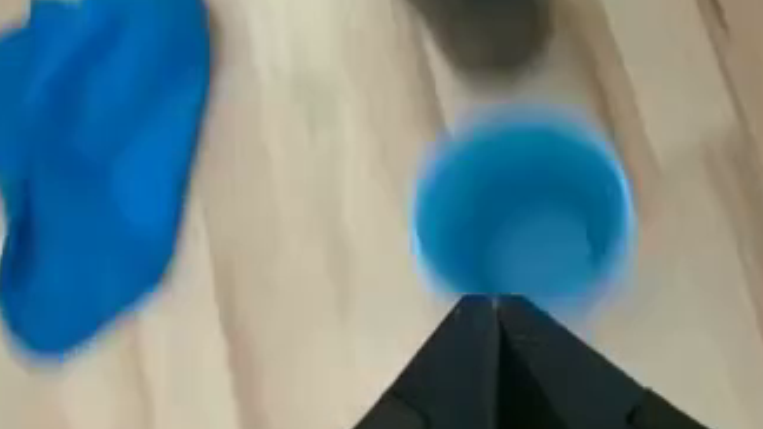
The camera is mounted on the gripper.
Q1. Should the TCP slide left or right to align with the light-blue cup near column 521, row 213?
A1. Right.

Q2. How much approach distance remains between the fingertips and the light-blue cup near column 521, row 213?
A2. 9 inches.

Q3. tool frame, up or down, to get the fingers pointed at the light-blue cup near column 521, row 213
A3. Down.

